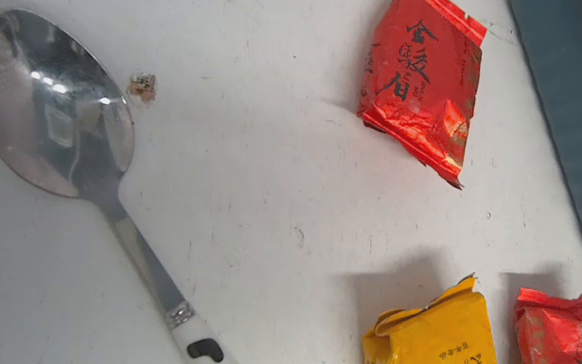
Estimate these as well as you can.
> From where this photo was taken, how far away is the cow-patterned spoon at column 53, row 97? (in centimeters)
15 centimeters or so.
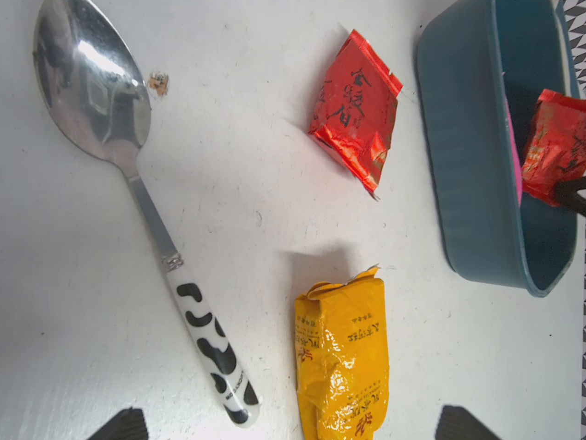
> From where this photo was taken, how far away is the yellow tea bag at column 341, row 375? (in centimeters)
17 centimeters or so.
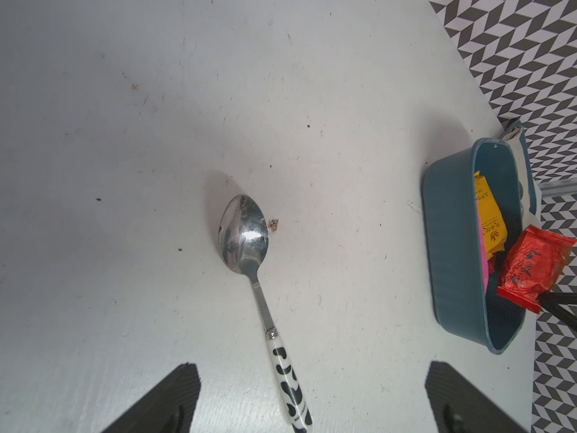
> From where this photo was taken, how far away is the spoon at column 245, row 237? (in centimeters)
16 centimeters or so.
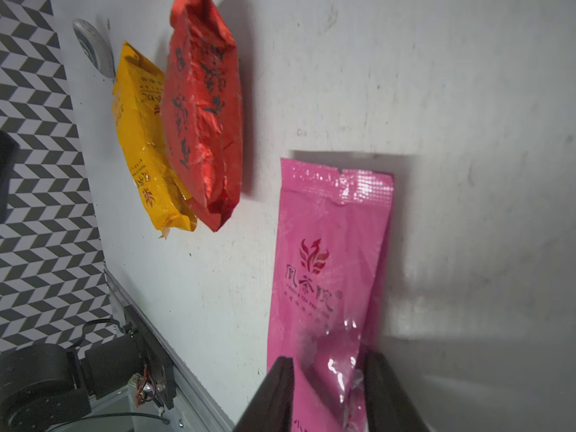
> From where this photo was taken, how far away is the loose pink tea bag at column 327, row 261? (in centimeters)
9 centimeters or so.
